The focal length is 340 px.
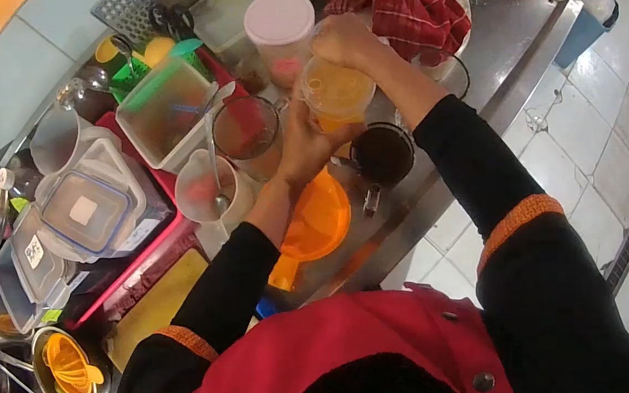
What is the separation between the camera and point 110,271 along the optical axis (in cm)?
52.3

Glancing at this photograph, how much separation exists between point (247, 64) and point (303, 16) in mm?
179

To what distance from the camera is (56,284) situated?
35.6 centimetres

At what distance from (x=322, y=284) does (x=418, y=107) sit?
1.019 ft

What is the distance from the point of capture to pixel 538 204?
0.785 feet

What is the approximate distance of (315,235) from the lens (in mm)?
518

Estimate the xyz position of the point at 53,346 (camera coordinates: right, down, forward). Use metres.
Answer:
(-0.509, 0.310, 0.473)

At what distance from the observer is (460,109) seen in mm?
307

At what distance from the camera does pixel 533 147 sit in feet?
4.453

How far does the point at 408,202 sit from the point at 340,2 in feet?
1.153

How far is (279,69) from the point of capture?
53.7 centimetres

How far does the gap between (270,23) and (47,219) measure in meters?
0.436

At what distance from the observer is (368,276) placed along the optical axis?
0.499 m

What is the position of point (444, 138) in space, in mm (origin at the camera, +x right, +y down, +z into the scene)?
(129, -56, 315)

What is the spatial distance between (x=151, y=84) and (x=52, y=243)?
0.923ft

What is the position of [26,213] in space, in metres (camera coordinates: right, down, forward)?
(-0.446, 0.036, 0.386)

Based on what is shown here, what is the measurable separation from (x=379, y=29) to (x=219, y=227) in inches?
14.78

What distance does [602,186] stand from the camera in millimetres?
1280
